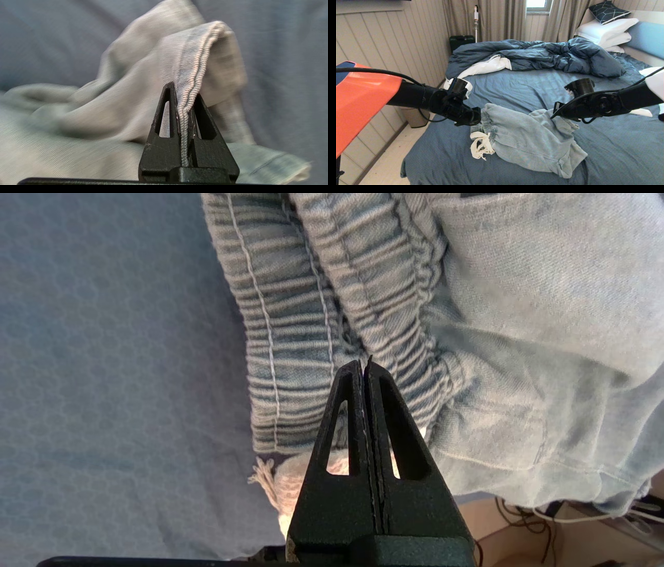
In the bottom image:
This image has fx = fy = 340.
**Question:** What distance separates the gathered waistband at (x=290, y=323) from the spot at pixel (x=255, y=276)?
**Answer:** 0.9 inches

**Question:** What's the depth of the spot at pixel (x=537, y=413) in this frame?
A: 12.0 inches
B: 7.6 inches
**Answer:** B

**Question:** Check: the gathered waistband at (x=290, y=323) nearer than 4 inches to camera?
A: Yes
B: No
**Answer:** B

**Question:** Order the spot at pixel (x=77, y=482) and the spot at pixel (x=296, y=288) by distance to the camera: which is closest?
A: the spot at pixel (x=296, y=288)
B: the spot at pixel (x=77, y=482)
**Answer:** A

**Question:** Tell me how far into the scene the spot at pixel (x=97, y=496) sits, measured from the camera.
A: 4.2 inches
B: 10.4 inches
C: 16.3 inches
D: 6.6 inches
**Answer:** D

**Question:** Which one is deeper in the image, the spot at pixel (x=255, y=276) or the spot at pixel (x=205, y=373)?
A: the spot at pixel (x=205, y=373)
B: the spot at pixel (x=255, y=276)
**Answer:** A

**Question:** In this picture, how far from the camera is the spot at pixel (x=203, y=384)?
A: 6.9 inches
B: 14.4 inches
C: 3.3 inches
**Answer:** A

